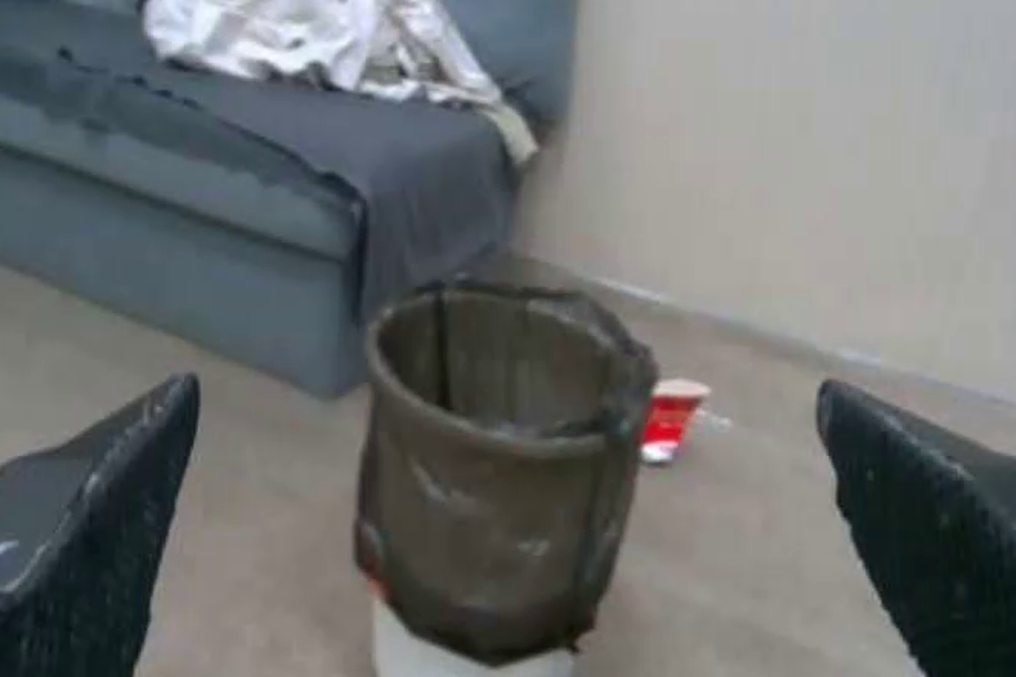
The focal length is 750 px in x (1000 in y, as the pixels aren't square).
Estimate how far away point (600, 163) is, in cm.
158.6
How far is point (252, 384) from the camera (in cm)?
110.1
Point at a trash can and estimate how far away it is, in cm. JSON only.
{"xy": [491, 502], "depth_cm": 53.7}
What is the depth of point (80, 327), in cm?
116.6
